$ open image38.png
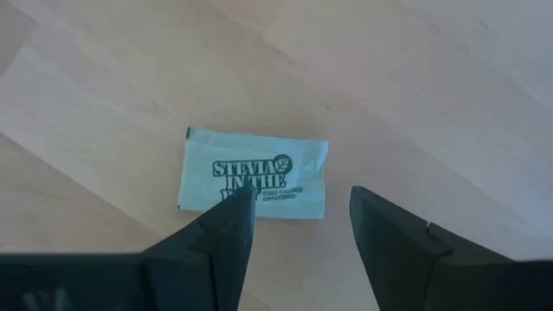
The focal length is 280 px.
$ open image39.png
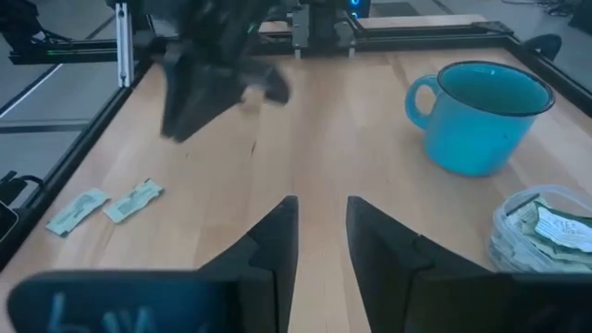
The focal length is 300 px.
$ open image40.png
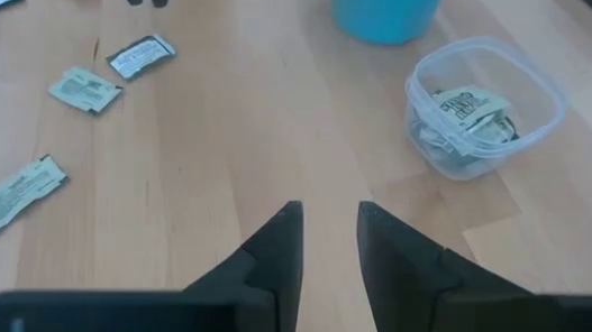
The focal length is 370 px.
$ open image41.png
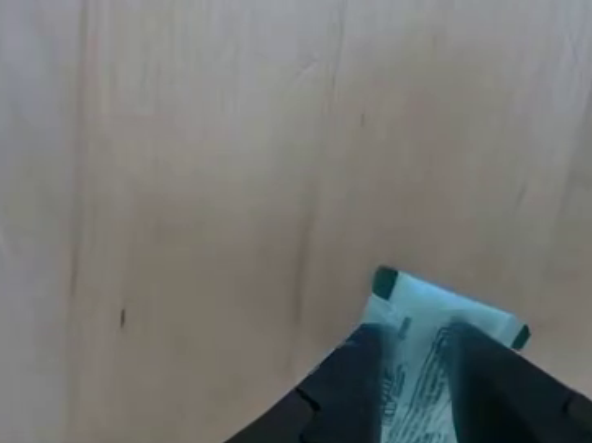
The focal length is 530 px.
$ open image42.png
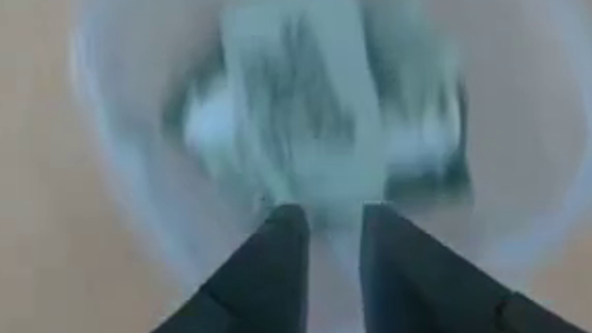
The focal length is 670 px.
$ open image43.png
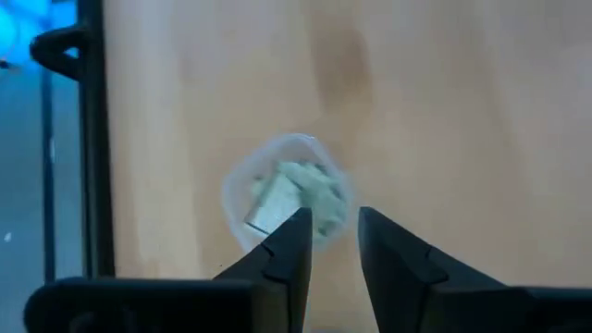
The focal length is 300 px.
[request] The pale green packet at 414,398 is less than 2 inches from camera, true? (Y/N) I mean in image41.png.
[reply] N
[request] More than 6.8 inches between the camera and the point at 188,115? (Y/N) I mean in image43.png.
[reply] Y
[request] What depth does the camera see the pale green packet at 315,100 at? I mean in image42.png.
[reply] It's roughly 6.2 inches from the lens.
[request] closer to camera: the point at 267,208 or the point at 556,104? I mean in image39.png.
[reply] The point at 267,208 is closer.
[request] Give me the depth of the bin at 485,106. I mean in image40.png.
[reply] 9.0 inches or so.
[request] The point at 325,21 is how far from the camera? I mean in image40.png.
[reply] I'd say 14.0 inches.
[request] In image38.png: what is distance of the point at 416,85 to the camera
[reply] 4.9 inches or so.
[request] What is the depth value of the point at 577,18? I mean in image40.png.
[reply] 13.9 inches.
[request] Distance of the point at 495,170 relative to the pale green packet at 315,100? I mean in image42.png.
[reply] Looks like 2.1 inches.
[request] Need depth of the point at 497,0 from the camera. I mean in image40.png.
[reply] Close to 14.6 inches.
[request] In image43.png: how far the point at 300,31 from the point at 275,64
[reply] About 1.6 inches.
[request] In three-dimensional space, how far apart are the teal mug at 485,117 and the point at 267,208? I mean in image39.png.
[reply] Estimated: 9.4 inches.
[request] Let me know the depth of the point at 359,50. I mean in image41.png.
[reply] Roughly 4.0 inches from the viewpoint.
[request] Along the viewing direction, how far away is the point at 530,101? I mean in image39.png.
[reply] It's roughly 12.4 inches from the lens.
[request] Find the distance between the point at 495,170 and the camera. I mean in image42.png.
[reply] Looks like 6.9 inches.
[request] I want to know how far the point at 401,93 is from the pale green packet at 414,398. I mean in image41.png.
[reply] About 2.4 inches apart.
